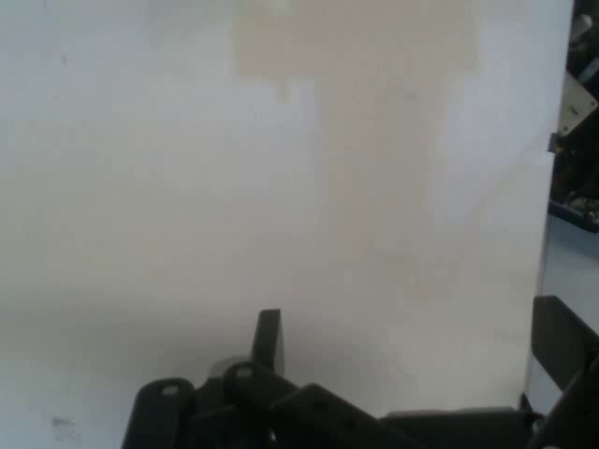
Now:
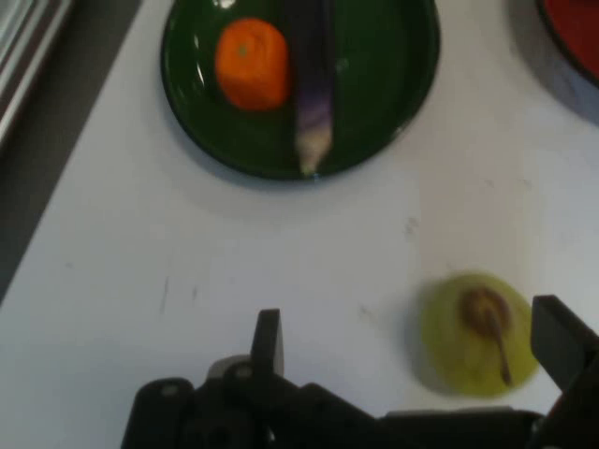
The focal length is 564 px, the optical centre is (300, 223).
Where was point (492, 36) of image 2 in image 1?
out of view
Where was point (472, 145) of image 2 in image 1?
out of view
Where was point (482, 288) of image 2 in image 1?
out of view
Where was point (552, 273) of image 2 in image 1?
out of view
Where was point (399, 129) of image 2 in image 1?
out of view
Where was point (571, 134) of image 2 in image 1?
out of view
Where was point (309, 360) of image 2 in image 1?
out of view
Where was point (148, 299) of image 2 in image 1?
out of view
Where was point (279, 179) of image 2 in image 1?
out of view
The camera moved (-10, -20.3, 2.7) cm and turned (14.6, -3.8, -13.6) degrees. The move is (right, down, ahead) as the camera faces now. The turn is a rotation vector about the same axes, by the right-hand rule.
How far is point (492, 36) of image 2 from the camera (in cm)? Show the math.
Match in image 1: out of view, so can't triangulate
Estimated depth ≈ 45.8 cm
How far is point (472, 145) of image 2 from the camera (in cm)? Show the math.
Match in image 1: out of view, so can't triangulate
Estimated depth ≈ 44.0 cm
